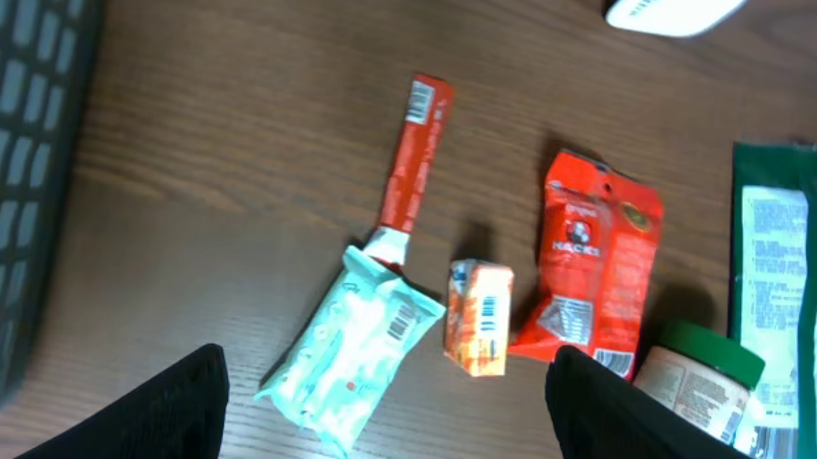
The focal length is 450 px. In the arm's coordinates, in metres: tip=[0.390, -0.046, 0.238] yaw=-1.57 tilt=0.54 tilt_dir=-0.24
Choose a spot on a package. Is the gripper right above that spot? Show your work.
Package: pixel (603, 210)
Where the gripper would land: (335, 277)
Gap right in the image ≈ 0.193 m
Gap up in the image ≈ 0.052 m
Image right, in the arm's axes = (cos(yaw), sin(yaw)) = (cos(-1.57), sin(-1.57)) = (0.001, -1.000)
Image up, in the arm's axes = (-sin(yaw), cos(yaw)) = (1.000, 0.001)
Move = gap right × image right + gap up × image up = 0.193 × (0.001, -1.000) + 0.052 × (1.000, 0.001) = (0.052, -0.193) m
New position = tip + move = (0.390, -0.046) + (0.052, -0.193) = (0.442, -0.239) m
Distance to move = √(0.052² + (-0.193)²) = 0.200 m
Lined up (within 0.02 m)? 0.200 ≥ 0.02, so no
